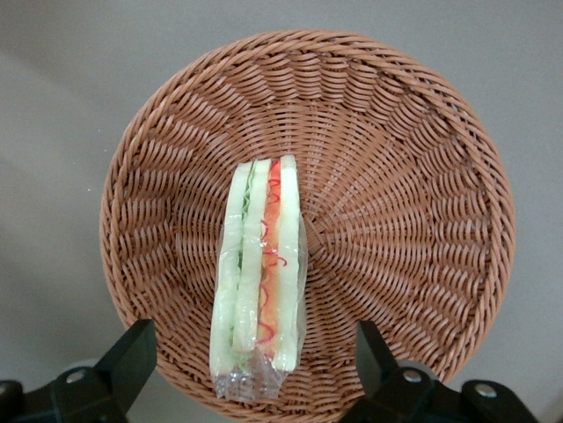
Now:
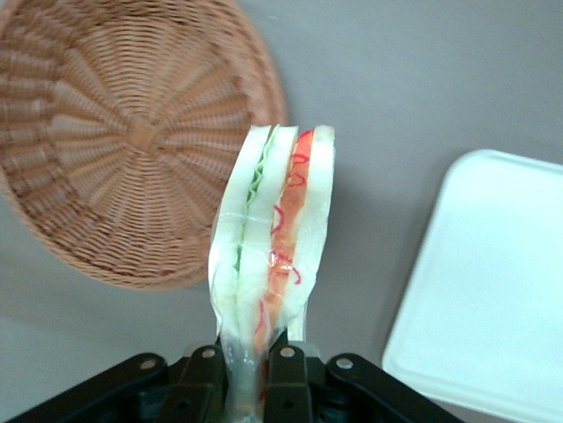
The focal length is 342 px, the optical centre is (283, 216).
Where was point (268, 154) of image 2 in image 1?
moved
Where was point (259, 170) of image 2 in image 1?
moved
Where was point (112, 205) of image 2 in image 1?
hidden
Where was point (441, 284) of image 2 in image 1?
out of view
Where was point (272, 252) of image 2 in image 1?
moved
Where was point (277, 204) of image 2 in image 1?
moved
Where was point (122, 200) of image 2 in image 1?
hidden
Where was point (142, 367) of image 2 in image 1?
on the gripper
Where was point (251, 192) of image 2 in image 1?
moved
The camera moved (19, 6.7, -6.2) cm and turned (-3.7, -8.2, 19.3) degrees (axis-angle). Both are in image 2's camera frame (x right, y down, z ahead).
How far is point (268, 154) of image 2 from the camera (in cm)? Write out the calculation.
Same point in image 1: it moved, so can't triangulate
Depth ~ 17.3 cm
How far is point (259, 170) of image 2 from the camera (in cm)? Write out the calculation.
Same point in image 1: it moved, so can't triangulate
Depth ~ 16.8 cm
